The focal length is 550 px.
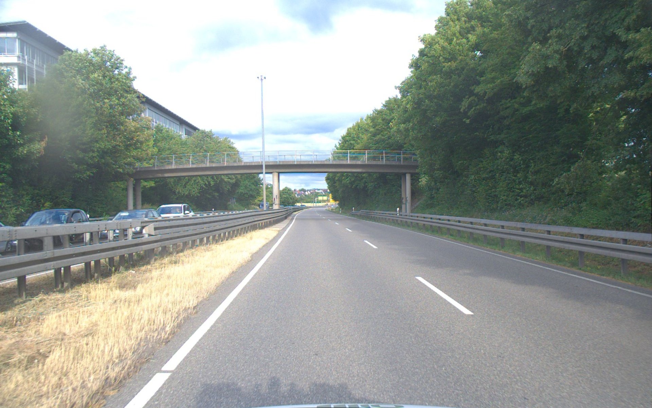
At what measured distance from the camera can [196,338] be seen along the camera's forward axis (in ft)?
20.6

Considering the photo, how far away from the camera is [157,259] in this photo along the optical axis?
15962 mm

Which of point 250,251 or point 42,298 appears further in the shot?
point 250,251

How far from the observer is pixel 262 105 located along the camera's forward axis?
1705 inches

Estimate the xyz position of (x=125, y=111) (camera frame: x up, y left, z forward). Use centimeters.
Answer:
(803, 1941, 5162)

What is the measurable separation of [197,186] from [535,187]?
57.9 metres

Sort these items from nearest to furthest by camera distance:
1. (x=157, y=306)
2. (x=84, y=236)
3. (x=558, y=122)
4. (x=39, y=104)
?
(x=157, y=306) → (x=84, y=236) → (x=558, y=122) → (x=39, y=104)

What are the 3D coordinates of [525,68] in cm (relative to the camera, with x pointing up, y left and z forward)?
(370, -568, 1608)

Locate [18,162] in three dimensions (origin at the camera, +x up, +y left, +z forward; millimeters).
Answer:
(2295, 19898, 34910)

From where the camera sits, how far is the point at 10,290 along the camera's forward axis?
1009 cm

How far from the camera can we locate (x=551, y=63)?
15.2m

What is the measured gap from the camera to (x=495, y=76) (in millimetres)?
25141

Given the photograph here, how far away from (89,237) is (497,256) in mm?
11089

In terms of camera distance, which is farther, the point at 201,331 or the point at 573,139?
the point at 573,139

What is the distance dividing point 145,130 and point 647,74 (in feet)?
142

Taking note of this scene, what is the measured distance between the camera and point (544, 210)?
2648cm

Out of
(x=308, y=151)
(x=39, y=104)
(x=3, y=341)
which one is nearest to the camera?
(x=3, y=341)

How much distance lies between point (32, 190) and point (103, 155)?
681 centimetres

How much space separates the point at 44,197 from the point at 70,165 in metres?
2.89

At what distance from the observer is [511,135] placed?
2858cm

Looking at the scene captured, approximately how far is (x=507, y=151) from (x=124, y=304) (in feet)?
82.4

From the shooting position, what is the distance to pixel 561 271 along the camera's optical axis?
1255 cm

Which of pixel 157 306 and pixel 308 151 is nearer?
pixel 157 306
